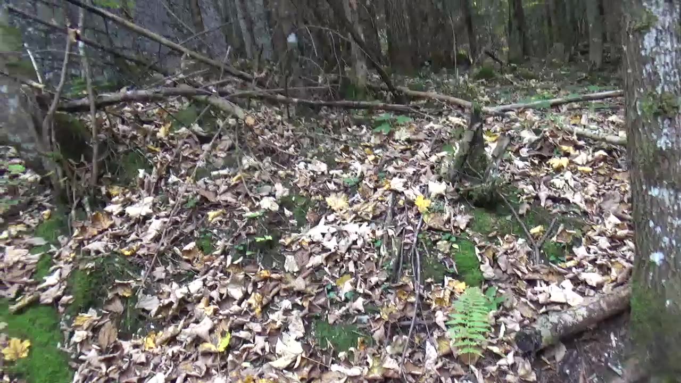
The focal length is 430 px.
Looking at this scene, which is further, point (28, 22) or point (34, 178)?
point (28, 22)

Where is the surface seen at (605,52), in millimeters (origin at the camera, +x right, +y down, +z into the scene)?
(9475, -4970, 15492)

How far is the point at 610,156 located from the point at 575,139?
431 millimetres

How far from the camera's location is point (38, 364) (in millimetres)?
3301

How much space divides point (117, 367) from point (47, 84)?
10.3 ft

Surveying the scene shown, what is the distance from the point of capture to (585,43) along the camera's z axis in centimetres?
1825

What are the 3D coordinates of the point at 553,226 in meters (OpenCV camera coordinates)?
(2.06, 0.34, 4.20)

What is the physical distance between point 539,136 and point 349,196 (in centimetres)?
248

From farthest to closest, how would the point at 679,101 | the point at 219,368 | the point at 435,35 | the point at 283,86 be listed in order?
1. the point at 435,35
2. the point at 283,86
3. the point at 219,368
4. the point at 679,101

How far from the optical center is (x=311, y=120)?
6.46 metres

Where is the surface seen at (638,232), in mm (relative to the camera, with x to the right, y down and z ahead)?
(2146, 293, 3121)

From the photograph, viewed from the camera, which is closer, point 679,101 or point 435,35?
point 679,101

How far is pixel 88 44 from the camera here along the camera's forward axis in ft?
16.7

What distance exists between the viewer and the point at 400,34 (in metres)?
14.0

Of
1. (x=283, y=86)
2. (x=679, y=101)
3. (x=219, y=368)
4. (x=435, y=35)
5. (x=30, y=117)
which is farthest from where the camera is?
(x=435, y=35)

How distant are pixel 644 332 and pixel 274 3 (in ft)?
20.0

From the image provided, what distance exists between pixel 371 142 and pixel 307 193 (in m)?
1.60

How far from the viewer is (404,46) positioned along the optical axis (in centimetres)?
1374

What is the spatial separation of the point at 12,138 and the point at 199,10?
676 cm

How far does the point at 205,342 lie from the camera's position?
11.4ft

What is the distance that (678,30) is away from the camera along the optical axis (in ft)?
8.83

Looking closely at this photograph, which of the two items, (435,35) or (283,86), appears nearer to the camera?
(283,86)

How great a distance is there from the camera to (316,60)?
762 cm
